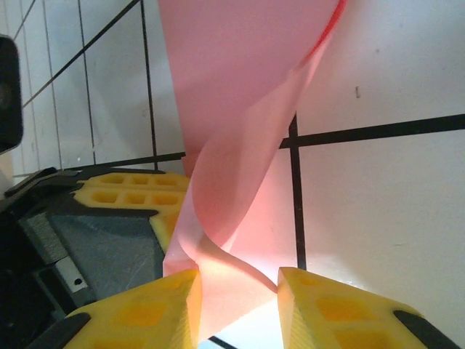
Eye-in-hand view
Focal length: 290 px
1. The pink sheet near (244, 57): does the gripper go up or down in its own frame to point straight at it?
up
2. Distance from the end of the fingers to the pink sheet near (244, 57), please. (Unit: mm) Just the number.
91
